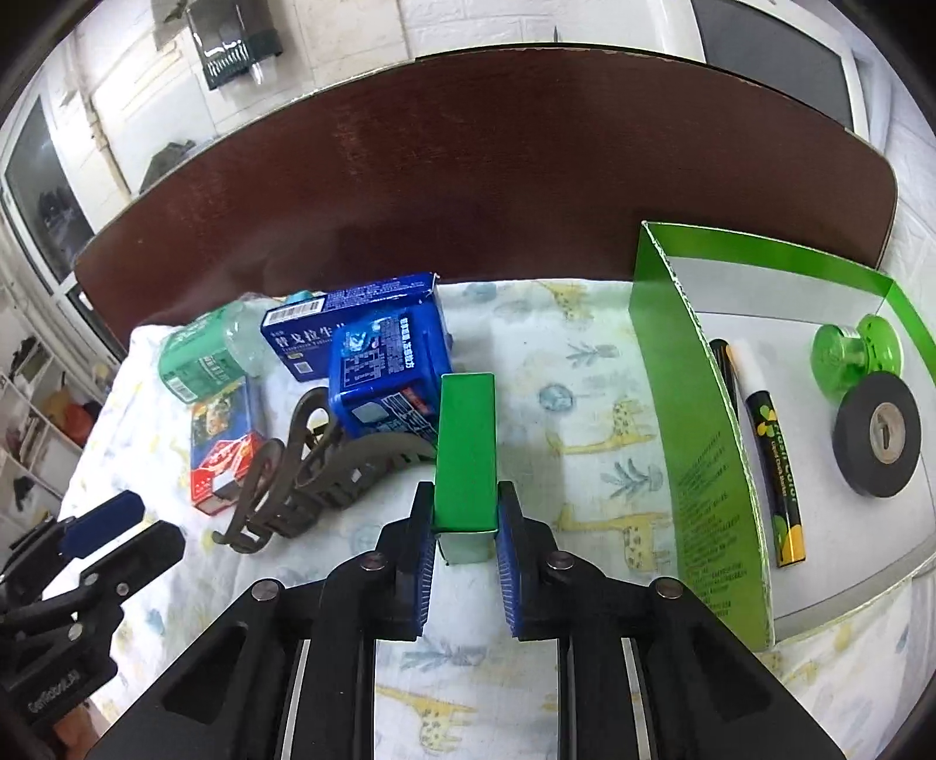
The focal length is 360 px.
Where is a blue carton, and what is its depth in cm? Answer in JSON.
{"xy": [391, 362], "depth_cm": 15.3}
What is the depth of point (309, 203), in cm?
19.2
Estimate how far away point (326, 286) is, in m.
0.25
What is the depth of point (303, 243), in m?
0.22
